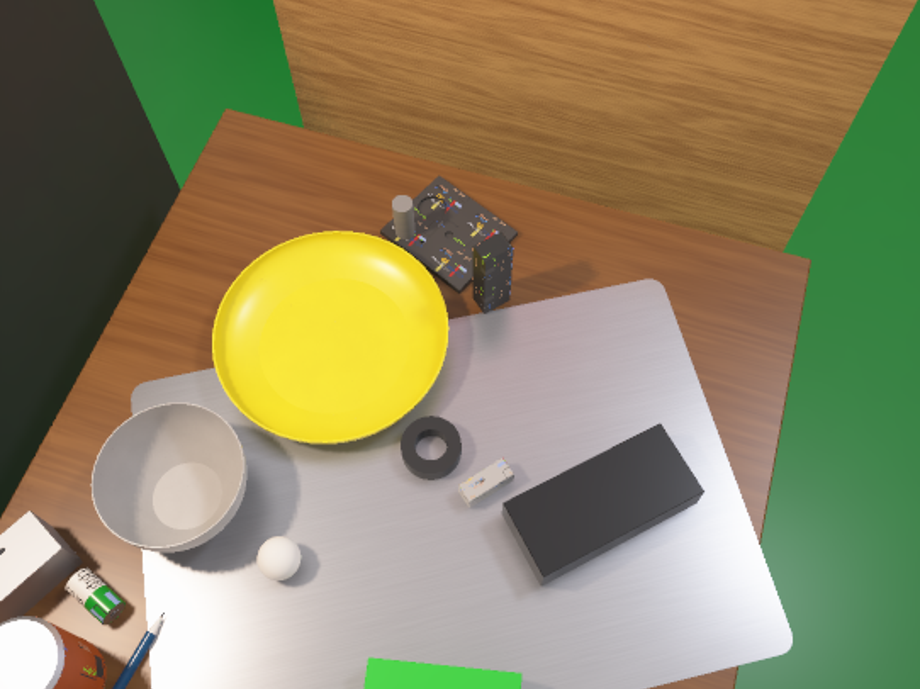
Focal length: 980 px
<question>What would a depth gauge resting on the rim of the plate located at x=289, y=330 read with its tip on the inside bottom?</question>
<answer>1.2 in.</answer>
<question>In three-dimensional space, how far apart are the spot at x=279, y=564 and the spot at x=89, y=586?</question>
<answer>6.9 in.</answer>
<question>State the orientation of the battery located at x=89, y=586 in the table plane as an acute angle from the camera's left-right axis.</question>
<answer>38°.</answer>
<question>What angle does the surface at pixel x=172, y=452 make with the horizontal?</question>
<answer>44°.</answer>
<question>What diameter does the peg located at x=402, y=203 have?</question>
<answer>0.9 in.</answer>
